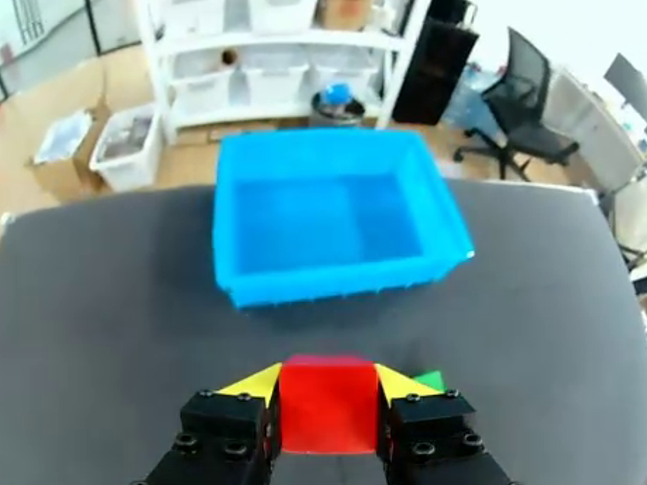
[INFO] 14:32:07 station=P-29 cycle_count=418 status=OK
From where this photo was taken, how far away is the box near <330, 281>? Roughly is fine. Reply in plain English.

The range from the camera to the box near <330, 281> is 25 centimetres.

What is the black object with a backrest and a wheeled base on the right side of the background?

An office chair.

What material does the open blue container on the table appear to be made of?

Plastic.

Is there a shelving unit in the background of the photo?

Yes, there is.

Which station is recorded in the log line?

P-29

